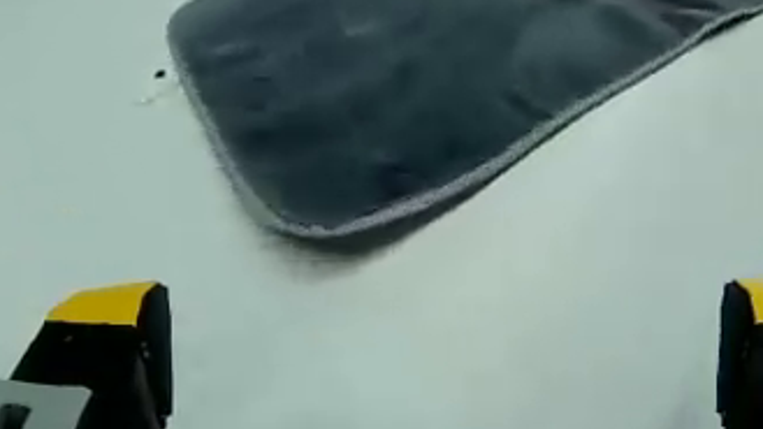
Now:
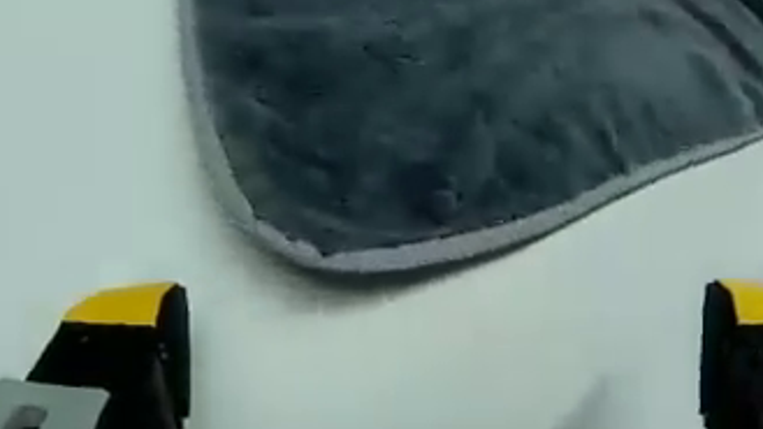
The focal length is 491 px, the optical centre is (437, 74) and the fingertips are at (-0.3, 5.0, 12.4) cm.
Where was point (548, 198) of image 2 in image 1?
[482, 156]
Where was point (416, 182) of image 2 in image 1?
[385, 173]
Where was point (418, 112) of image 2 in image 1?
[384, 131]
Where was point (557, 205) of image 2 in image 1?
[492, 158]
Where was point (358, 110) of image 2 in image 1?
[342, 144]
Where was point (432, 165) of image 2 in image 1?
[394, 160]
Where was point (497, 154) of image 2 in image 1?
[439, 140]
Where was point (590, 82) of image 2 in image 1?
[510, 66]
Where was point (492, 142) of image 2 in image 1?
[436, 134]
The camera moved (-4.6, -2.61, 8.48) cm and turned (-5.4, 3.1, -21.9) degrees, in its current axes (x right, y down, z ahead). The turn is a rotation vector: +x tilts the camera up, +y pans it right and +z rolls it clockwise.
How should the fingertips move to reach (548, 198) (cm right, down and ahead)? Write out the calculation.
Same point in image 1: (482, 156)
Lens distortion: small
With the camera's turn undone = (482, 156) rotated by (5.4, -3.1, 21.9) degrees = (431, 116)
Parallax in x = 431 - 548 = -117 px
Pixels from centre = 431 - 437 = -6 px
Depth = (focal length * move right - pixels from centre * move ahead) / parallax = (491 * (-4.6) - (-6) * 8.48) / (-117) = (-2258.6 - (-50.88)) / (-117) = -2207.72 / (-117) = 18.9 cm
Right of the camera ≈ 4.4 cm
Down from the camera ≈ 5.0 cm
From the fingertips = (right, down, depth) - fingertips = (4.4, 5.0, 18.9) - (-0.3, 5.0, 12.4) = (4.7, 0.0, 6.5) cm
Would closing now pinch that exact spot? no
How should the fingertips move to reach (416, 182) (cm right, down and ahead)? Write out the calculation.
Same point in image 1: (385, 173)
Lens distortion: small
With the camera's turn undone = (385, 173) rotated by (5.4, -3.1, 21.9) degrees = (335, 96)
Parallax in y = 96 - 182 = -86 px
Pixels from centre = 96 - 74 = 22 px
Depth = (focal length * move down - pixels from centre * move ahead) / parallax = (491 * (-2.61) - 22 * 8.48) / (-86) = (-1281.51 - 186.56) / (-86) = -1468.07 / (-86) = 17.1 cm
Right of the camera = (x - centre x) * depth / focal length = (416 - 437) * 17.1 / 491 = -0.7 cm
Down from the camera = (y - centre y) * depth / focal length = (182 - 74) * 17.1 / 491 = 3.8 cm
From the fingertips = (right, down, depth) - fingertips = (-0.7, 3.8, 17.1) - (-0.3, 5.0, 12.4) = (-0.4, -1.2, 4.7) cm
Would closing now pinch that exact spot? no
